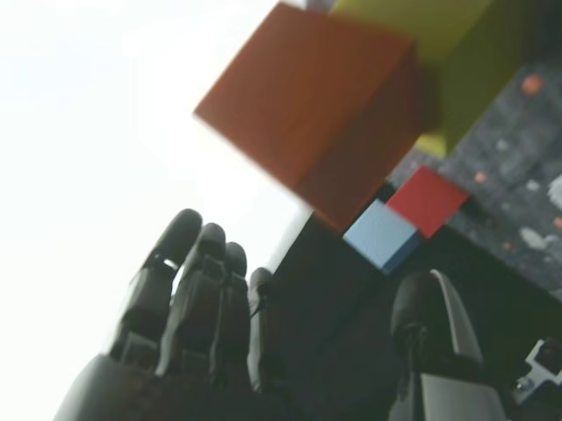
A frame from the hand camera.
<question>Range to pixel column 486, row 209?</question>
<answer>23.2 centimetres.</answer>
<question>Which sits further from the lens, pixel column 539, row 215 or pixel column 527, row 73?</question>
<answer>Pixel column 539, row 215.</answer>
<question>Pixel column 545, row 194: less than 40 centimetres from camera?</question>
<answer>Yes.</answer>
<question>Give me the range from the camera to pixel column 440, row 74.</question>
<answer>8.9 centimetres.</answer>
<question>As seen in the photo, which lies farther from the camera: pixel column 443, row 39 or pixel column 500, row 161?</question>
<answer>Pixel column 500, row 161.</answer>
